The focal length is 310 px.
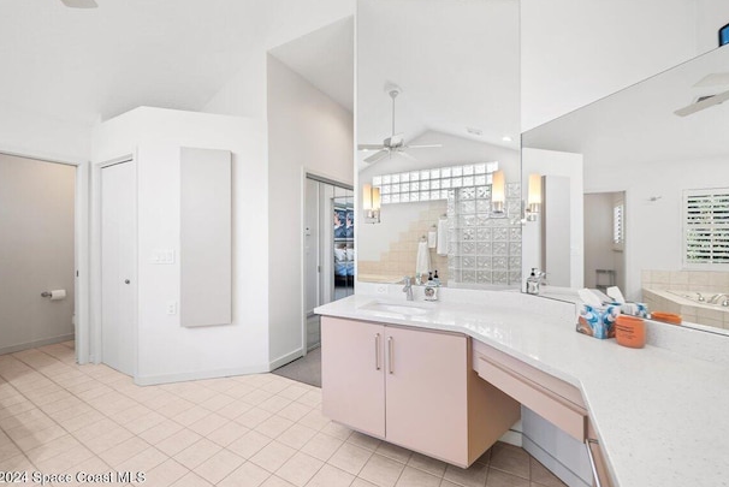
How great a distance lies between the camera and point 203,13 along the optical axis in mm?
2752

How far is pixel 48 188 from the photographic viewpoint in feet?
12.7

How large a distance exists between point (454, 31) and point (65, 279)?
5.14 metres

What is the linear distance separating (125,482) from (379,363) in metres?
1.47

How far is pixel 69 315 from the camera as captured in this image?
4.02 m

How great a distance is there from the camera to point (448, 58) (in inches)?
84.5

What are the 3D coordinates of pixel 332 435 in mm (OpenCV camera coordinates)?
(-204, 1240, 2018)

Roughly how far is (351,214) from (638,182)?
3281mm

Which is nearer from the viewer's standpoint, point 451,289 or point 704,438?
point 704,438

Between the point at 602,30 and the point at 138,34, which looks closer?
the point at 602,30

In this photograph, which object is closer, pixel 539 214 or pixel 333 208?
pixel 539 214

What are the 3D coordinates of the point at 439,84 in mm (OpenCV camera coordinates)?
(525, -1105, 2172)

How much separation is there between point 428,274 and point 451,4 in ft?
6.17

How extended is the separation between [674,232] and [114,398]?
3.71 metres

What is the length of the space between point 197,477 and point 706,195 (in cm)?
261

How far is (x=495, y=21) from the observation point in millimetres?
2035

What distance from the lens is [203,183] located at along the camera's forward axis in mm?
2823

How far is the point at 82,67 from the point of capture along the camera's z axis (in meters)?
2.83

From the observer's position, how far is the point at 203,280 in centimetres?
281

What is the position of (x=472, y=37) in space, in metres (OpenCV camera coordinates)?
(0.73, -1.38, 2.10)

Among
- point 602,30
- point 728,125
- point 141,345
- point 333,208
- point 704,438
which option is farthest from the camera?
point 333,208

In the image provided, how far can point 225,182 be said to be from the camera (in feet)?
9.41

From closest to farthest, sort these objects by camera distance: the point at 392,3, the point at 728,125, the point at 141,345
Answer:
1. the point at 728,125
2. the point at 392,3
3. the point at 141,345
